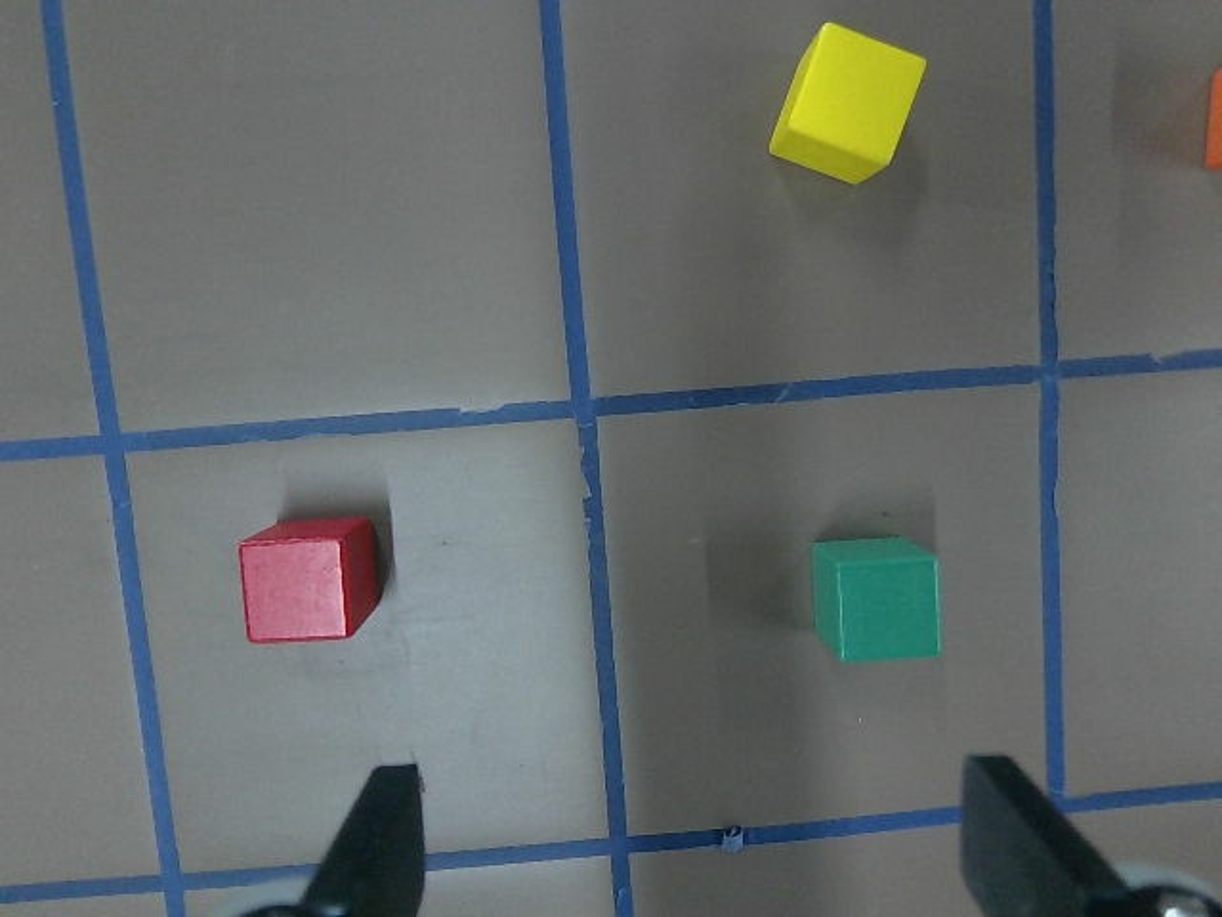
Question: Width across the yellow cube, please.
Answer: approximately 5.0 centimeters

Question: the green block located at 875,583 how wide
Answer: approximately 5.7 centimeters

